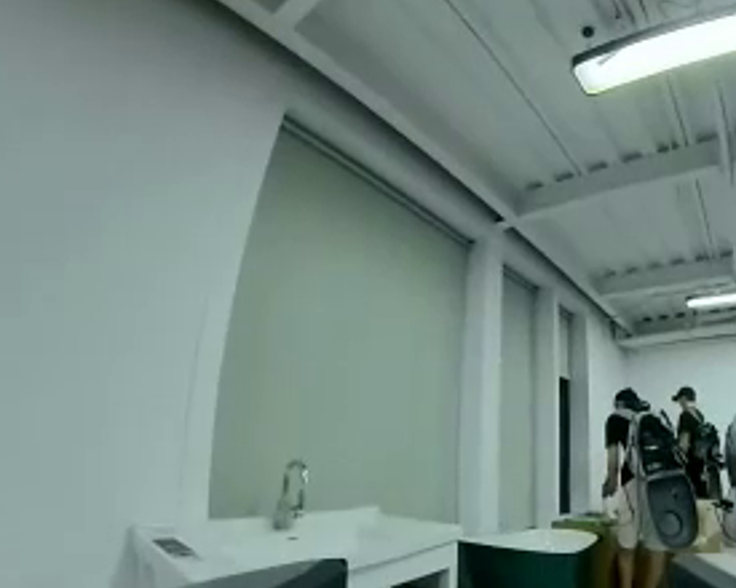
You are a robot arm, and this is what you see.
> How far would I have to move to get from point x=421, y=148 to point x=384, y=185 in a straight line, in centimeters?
Estimated: 29.4 centimeters.
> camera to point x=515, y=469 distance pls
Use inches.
The depth is 107.4 inches.
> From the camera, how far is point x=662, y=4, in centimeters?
The camera is 124.5 centimeters from point x=662, y=4.
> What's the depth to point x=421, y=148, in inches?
Maybe 88.7 inches.
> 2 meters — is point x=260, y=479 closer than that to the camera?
Yes
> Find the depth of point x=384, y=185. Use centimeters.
Somewhere near 235.9 centimeters.
